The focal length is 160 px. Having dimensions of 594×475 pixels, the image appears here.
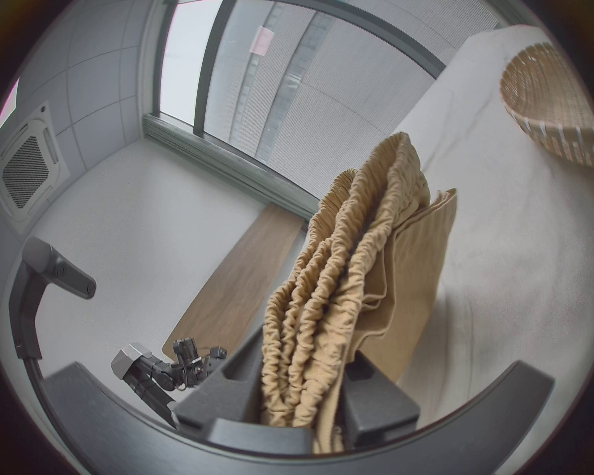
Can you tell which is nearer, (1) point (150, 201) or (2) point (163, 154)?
(1) point (150, 201)

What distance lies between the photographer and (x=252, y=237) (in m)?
1.291

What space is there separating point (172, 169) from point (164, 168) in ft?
0.288

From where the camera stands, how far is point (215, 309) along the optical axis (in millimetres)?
903

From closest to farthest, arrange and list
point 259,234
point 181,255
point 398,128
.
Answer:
point 398,128, point 181,255, point 259,234

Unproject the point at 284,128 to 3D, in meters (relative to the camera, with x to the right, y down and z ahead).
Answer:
(-0.099, -0.913, 1.173)

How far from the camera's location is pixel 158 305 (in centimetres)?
79.7

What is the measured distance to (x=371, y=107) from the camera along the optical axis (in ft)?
2.755

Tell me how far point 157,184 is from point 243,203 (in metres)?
0.901

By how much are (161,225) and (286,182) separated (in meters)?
1.145

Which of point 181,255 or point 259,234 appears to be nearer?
point 181,255

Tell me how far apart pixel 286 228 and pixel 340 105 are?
1.089m

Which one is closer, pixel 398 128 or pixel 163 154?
pixel 398 128

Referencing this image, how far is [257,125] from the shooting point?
1.223m

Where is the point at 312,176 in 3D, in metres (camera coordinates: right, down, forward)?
(0.148, -0.563, 1.401)

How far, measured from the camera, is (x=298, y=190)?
4.549 feet

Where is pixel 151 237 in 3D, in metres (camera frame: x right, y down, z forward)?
(-1.125, -0.003, 0.984)

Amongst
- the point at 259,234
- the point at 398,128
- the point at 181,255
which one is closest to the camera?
the point at 398,128

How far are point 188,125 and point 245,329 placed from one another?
2.168 meters

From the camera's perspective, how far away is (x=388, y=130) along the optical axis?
0.894m

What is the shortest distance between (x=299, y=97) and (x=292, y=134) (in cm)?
29.9

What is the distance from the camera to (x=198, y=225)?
1.197 metres

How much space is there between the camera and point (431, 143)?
1.182 ft
